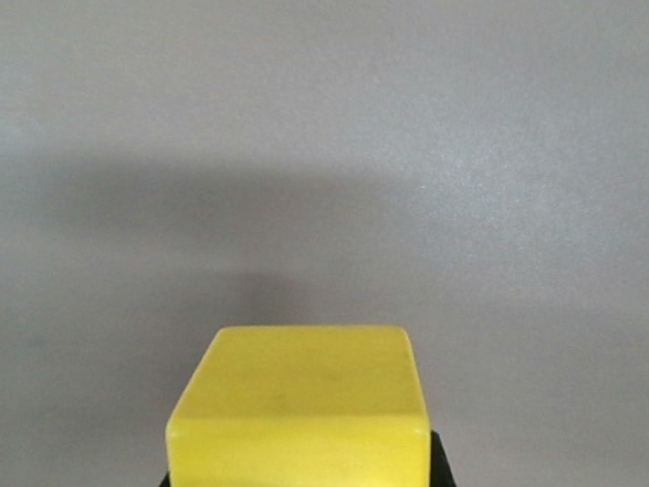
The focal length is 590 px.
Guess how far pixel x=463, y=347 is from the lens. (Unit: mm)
264
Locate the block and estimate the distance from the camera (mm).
x=303, y=434, 112mm
